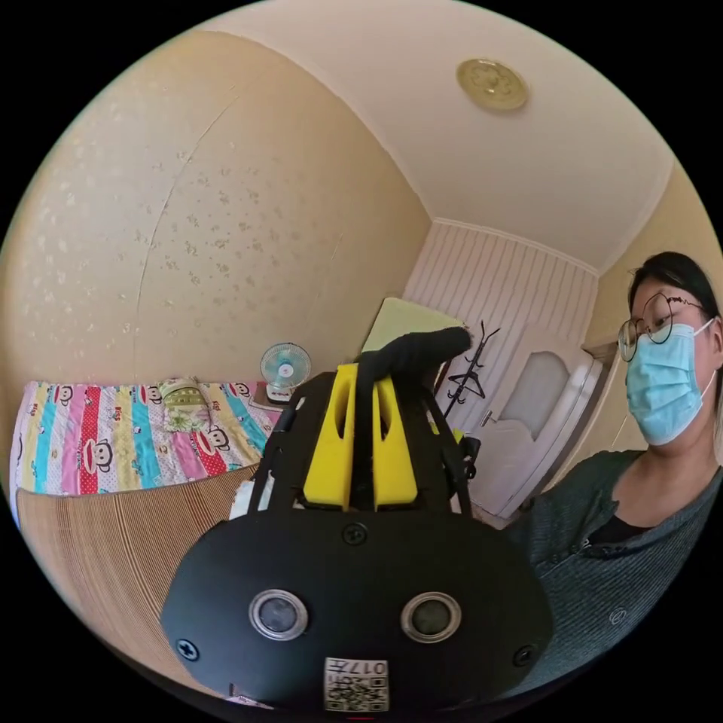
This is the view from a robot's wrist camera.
[request] Can you tell how far the point at (534,346) is from the camera?
A. 354 centimeters
B. 199 centimeters
C. 629 centimeters
D. 112 centimeters
[reply] B
[request] Can you tell how far the point at (497,450) is from the camera?
A. 114 centimeters
B. 216 centimeters
[reply] B
[request] Can you tell how far the point at (313,204) is from the camera?
A. 273 centimeters
B. 126 centimeters
C. 27 centimeters
D. 58 centimeters
[reply] B
[request] Can you tell how far the point at (512,450) is from the camera?
A. 123 centimeters
B. 208 centimeters
[reply] B
[request] Can you tell how far the point at (470,430) is from the camera?
A. 142 centimeters
B. 230 centimeters
[reply] B
[request] Can you tell how far the point at (529,292) is from the camera?
A. 595 centimeters
B. 200 centimeters
C. 287 centimeters
D. 413 centimeters
[reply] B
